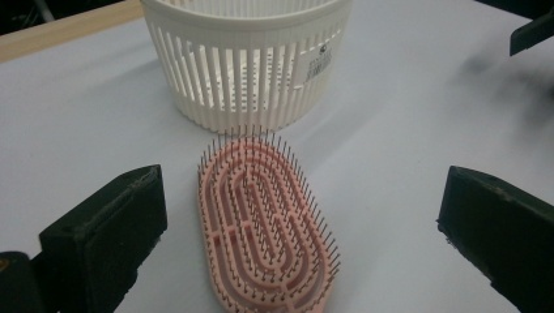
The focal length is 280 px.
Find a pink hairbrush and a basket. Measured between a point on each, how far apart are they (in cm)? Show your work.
Pink hairbrush: pixel (272, 253), depth ≈ 16.6 cm
Basket: pixel (247, 50), depth ≈ 16.4 cm
Gap across the image ≈ 11.9 cm
Depth gap = 16.6 − 16.4 = 0.2 cm
Total distance = √(gap across the image² + depth gap²) = √(11.9² + 0.2²) = 11.9 cm
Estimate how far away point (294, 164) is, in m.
0.222
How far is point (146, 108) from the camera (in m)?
0.246
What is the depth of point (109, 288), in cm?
6.2
